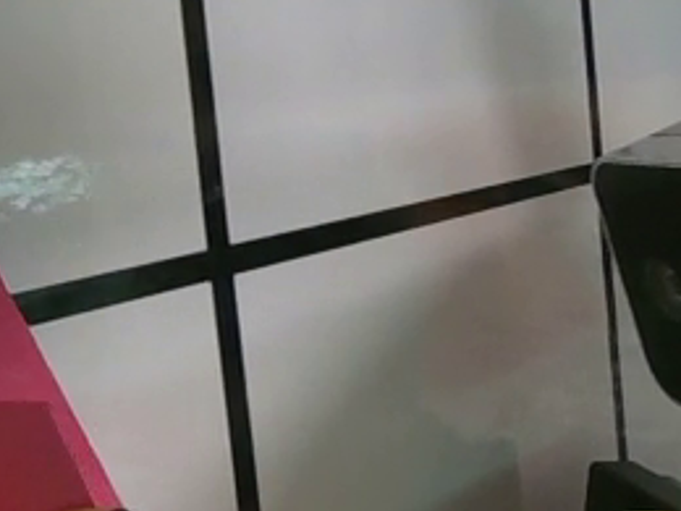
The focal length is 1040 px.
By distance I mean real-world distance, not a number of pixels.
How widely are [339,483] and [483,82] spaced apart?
72 millimetres

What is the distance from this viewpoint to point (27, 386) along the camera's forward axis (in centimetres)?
11.4

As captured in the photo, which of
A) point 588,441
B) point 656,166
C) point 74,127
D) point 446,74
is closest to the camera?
point 74,127

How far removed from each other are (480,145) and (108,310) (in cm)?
7.9

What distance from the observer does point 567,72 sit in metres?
0.20

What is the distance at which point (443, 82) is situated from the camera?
0.17 metres

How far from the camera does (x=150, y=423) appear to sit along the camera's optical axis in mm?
130

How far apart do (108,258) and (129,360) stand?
0.01 metres

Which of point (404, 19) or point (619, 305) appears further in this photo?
point (619, 305)

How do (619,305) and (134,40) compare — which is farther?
(619,305)

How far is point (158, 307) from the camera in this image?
0.13 metres

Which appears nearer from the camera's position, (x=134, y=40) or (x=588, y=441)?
(x=134, y=40)

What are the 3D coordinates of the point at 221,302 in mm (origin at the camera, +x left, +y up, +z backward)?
(16, -6, -137)

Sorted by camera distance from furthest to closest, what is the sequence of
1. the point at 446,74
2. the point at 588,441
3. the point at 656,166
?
the point at 588,441 → the point at 446,74 → the point at 656,166

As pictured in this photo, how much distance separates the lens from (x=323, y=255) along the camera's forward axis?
0.15 metres

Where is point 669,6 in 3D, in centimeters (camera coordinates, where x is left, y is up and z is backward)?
(-7.4, 5.6, -22.9)

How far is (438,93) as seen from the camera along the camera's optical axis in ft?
0.55

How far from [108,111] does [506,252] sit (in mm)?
86

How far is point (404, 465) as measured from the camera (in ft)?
0.54

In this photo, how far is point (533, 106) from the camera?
189mm

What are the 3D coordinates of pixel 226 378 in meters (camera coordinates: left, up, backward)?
(0.015, -0.016, -0.138)

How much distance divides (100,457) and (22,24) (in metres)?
0.05

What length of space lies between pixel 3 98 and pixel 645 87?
15.1 centimetres
